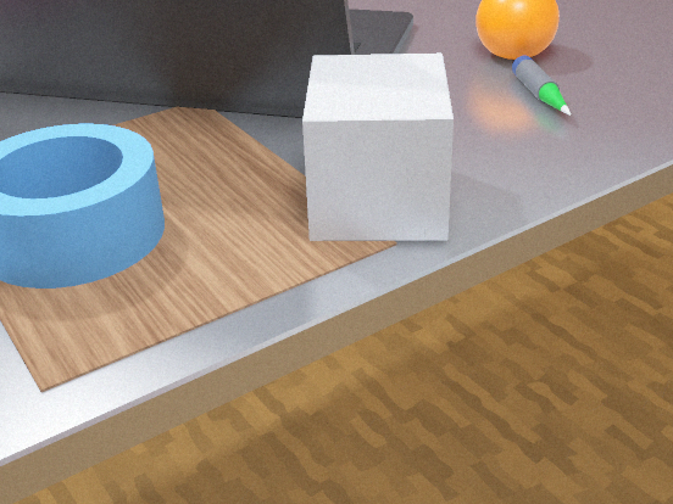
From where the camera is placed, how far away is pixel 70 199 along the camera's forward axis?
472mm

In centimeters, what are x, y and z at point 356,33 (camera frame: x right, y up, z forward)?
(1.8, 19.5, 77.6)

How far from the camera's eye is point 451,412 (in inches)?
67.17

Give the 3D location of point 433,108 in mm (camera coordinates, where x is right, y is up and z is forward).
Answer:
(53, 79, 478)

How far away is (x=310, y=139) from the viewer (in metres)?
0.48

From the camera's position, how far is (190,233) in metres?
0.53

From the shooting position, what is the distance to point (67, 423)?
0.40 m

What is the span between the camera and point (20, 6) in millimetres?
636

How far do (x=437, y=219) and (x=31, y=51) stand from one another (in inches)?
14.43

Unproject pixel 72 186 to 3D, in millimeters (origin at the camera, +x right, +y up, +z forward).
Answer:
(-169, 42, 556)

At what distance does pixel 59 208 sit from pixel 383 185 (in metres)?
0.18

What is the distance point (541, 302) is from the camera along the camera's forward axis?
1.99 metres

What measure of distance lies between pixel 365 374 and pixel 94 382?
1405mm

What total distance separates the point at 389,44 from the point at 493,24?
9.1cm

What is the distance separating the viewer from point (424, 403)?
172.8 cm

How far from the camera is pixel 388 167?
487mm
